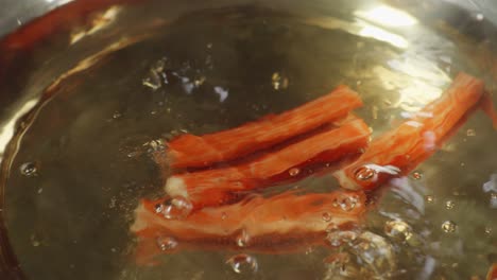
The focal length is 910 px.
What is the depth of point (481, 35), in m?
0.383
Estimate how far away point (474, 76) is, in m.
0.367
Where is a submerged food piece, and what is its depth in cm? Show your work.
Pixel: (247, 225)
Endpoints: (137, 235), (362, 212)
Apparent size = sqrt((362 - 137)^2 + (235 - 212)^2) = 226 px
Physical size ≈ 7.8 cm
Distance from the camera = focal length * physical size / apparent size = 910 * 7.8 / 226 = 31.4 cm
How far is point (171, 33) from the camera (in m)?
0.385
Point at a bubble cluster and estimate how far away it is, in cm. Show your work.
Pixel: (174, 208)
Endpoints: (155, 210), (192, 206)
Apparent size = sqrt((192 - 155)^2 + (210 - 206)^2) = 37 px
Physical size ≈ 1.3 cm
Distance from the camera = focal length * physical size / apparent size = 910 * 1.3 / 37 = 32.0 cm
